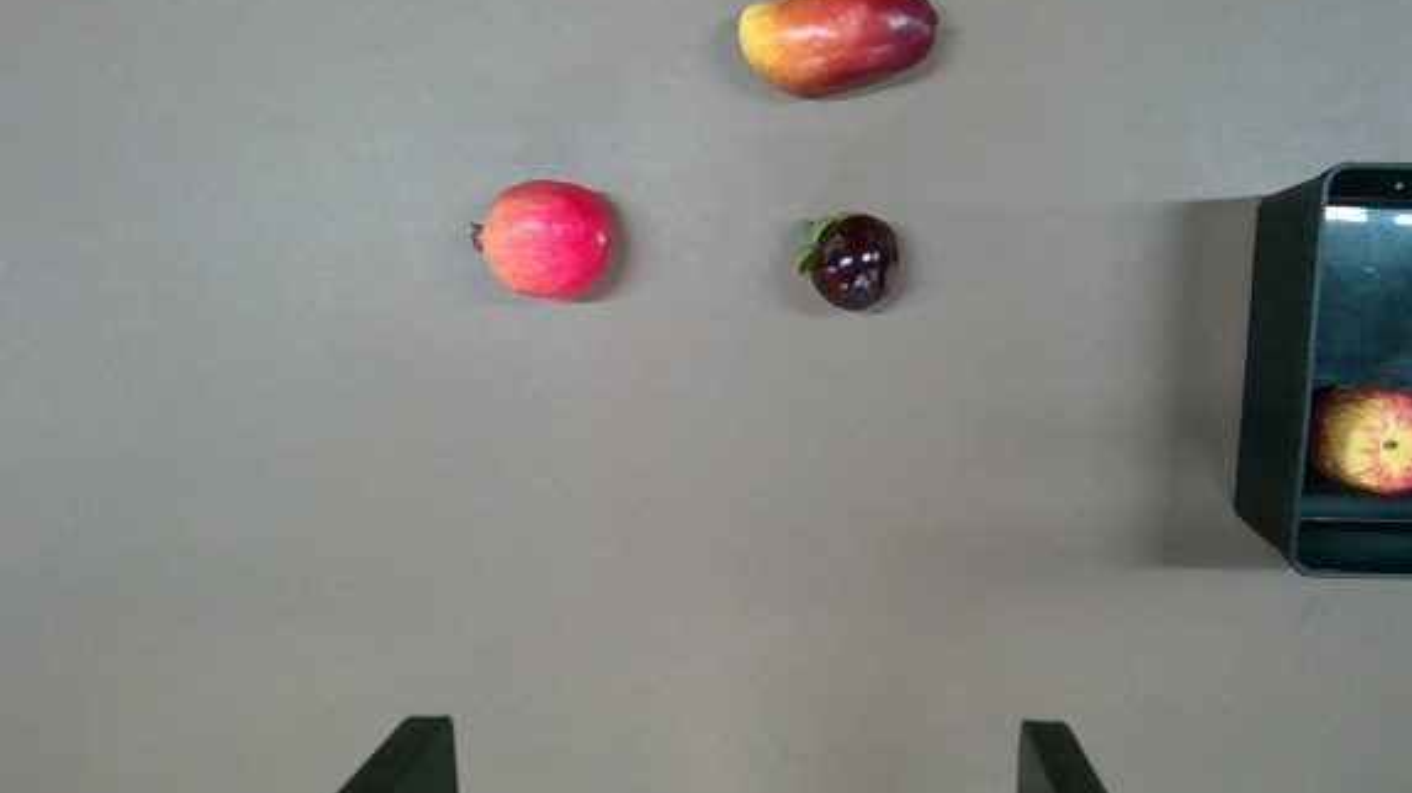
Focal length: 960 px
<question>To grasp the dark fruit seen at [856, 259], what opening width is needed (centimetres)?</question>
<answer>5.8cm</answer>
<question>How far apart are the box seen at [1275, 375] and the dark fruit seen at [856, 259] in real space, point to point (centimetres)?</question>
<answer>27.5cm</answer>
